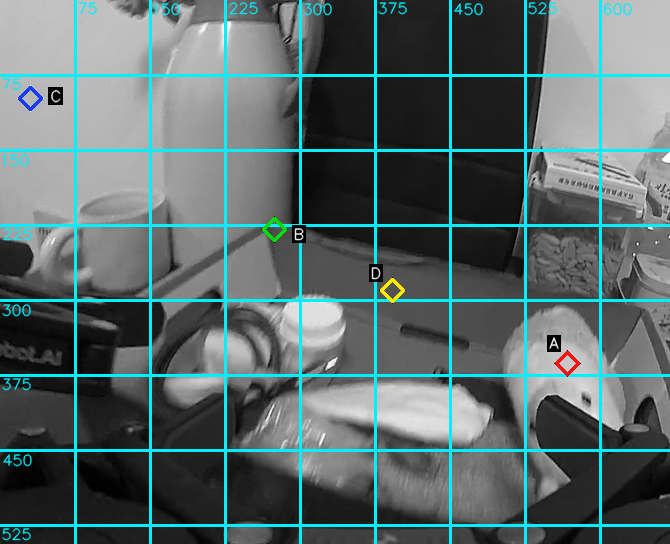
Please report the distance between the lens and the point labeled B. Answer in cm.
approximately 39 centimeters
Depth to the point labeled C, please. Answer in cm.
approximately 96 centimeters
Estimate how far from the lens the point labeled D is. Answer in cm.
approximately 37 centimeters
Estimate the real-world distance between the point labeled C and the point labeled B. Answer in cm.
approximately 104 centimeters
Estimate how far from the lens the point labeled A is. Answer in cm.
approximately 20 centimeters
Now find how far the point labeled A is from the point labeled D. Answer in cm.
approximately 18 centimeters
